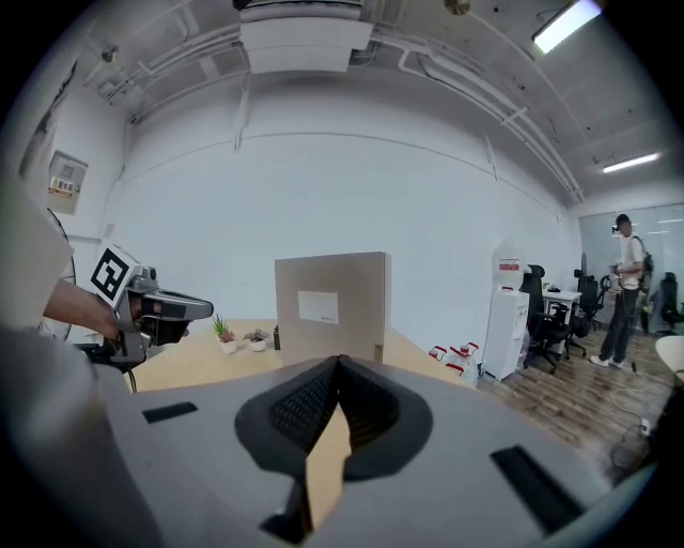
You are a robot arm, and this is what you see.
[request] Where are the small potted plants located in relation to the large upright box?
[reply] The small potted plants are next to the large upright box, on its left side.
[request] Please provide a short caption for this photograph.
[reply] Gripper view of an office workspace
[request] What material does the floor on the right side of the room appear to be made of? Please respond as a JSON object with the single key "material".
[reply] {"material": "wood"}
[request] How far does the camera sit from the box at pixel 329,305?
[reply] 268 mm
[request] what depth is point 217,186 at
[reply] 904 mm
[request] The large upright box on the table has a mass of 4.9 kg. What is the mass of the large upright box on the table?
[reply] 4.9 kg
